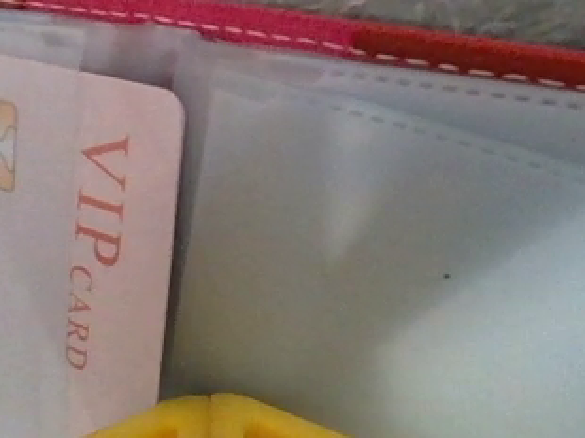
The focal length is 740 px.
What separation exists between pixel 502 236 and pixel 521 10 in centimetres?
2.2

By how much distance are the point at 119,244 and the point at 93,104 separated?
0.059 feet

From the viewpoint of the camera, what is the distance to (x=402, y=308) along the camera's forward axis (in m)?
0.084

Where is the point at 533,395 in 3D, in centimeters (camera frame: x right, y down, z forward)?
(2.5, 1.8, 8.1)

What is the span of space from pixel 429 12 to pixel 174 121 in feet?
0.102

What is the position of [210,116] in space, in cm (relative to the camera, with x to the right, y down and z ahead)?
(-1.0, -1.2, 8.5)

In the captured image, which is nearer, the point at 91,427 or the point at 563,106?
the point at 563,106

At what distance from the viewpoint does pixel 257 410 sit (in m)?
0.087

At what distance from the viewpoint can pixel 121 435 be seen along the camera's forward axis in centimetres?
8.0

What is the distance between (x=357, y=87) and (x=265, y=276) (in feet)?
0.083

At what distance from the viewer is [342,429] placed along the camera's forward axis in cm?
9.2

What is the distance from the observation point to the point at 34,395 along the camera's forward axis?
0.350 ft

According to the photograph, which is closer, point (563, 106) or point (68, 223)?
point (563, 106)

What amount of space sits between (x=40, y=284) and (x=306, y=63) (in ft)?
0.160

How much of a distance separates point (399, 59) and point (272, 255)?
0.089ft

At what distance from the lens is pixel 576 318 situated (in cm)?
7.7

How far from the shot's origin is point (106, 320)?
0.098m

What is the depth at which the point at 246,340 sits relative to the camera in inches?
3.66

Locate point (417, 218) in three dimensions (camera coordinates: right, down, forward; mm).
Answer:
(13, 0, 80)

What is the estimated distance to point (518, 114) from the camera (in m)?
0.074
